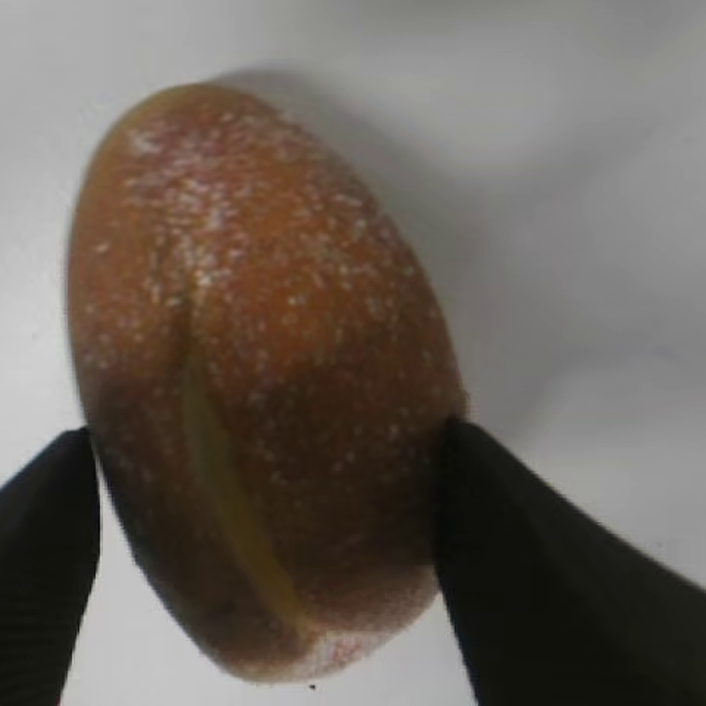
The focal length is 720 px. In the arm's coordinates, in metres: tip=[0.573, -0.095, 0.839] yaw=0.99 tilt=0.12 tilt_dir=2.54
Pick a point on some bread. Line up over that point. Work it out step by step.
Bread: pixel (262, 366)
Going straight down, the gripper lands at: (263, 478)
Error right in the picture ≈ 0.000 m
Error up in the picture ≈ 0.024 m
Picture right, in the arm's axes = (cos(yaw), sin(yaw)) = (cos(0.99), sin(0.99)) = (0.549, 0.836)
Picture up, in the arm's axes = (-sin(yaw), cos(yaw)) = (-0.836, 0.549)
Move = error right · picture right + error up · picture up = 0.000 · (0.549, 0.836) + 0.024 · (-0.836, 0.549) = (-0.020, 0.013) m
Goal = tip + move = (0.573, -0.095) + (-0.020, 0.013) = (0.553, -0.082) m
Length of the move = √((-0.020)² + 0.013²) = 0.024 m
Lined up before moving (within 0.02 m)? 0.024 ≥ 0.02, so no
